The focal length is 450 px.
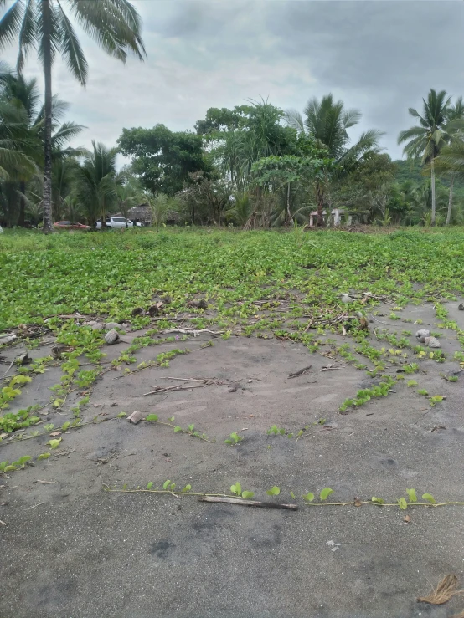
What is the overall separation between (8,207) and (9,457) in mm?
25755

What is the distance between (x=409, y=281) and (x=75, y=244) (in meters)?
8.24

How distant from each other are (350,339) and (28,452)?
120 inches

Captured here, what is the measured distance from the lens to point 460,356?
12.7 ft

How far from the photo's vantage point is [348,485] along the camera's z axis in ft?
7.48

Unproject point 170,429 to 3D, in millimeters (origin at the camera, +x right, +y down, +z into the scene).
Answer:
(-385, 754, 2830)

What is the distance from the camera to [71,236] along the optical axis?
1328 cm

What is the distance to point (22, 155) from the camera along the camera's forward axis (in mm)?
16875

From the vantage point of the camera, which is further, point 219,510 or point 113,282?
point 113,282

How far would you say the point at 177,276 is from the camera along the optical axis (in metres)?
7.27

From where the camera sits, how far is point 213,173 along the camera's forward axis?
2283cm

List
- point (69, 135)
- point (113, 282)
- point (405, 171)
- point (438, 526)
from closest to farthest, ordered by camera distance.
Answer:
point (438, 526) < point (113, 282) < point (69, 135) < point (405, 171)

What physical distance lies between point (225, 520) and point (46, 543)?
2.57ft

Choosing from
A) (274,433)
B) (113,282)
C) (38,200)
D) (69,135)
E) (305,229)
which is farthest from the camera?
(38,200)

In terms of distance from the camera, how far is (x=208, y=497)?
218cm

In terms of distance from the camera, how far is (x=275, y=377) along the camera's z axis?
360cm

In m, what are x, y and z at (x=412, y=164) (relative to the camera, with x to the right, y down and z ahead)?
(11.26, -9.04, 28.22)

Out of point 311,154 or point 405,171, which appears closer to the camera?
point 311,154

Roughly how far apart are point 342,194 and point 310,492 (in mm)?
22573

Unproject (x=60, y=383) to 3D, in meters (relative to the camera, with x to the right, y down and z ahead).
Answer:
(-1.34, 0.58, 3.54)

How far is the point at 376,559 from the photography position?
6.00 ft

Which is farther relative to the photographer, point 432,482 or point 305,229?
point 305,229

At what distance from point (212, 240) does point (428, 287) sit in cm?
646
